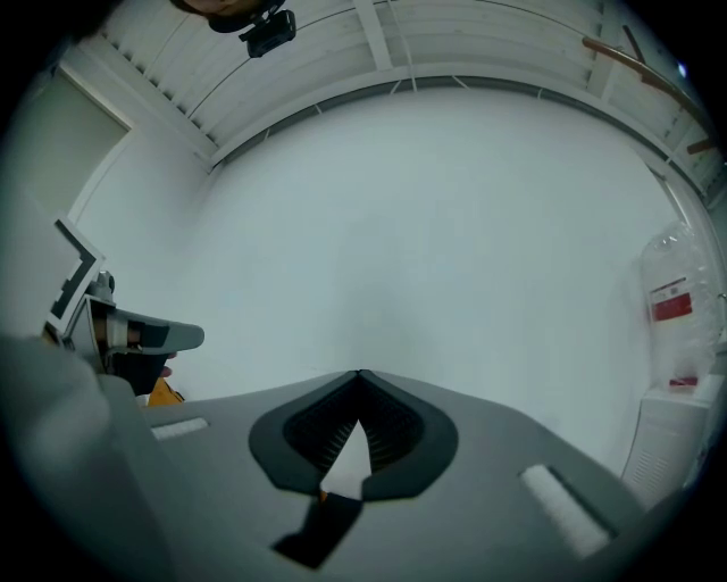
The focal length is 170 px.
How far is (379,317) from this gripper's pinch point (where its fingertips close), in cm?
32.1

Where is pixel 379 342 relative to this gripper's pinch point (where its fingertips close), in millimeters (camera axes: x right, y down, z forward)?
(48, 81, 298)

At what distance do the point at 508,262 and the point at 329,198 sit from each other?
2.043ft

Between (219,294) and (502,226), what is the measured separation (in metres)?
1.109

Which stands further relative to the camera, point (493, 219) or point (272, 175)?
point (272, 175)

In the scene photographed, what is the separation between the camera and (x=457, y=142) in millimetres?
521

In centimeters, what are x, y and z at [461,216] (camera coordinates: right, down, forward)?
(28.3, -20.4, 43.2)

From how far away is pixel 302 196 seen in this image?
0.668m

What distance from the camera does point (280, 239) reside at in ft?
2.050

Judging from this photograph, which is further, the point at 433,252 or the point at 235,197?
the point at 235,197

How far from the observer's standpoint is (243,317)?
0.569m

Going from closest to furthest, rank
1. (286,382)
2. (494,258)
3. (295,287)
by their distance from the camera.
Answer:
(494,258) → (286,382) → (295,287)

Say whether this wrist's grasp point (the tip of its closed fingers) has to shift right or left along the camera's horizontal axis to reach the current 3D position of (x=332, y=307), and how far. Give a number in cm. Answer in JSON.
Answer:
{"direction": "left", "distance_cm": 7.9}

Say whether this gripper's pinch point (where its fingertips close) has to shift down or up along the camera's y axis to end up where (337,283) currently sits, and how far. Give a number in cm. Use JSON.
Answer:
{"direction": "up", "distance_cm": 6.5}

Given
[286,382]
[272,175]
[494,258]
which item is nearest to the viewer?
[494,258]

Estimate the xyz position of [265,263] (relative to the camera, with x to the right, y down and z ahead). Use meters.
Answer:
(-0.381, -0.096, 0.612)

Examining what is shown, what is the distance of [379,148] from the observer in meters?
0.629

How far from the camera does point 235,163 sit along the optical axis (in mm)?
1260

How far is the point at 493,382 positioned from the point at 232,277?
982 millimetres

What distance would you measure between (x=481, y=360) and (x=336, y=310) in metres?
0.378

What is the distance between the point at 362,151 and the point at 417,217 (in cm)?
47.0

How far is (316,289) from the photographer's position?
50.4 cm

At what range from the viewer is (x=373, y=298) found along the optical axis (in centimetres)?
44.3

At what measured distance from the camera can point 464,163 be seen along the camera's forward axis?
1.587ft

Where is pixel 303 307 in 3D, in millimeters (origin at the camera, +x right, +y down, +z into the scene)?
(-178, 60, 499)

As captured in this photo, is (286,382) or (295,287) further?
(295,287)

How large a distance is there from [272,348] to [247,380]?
0.172 metres
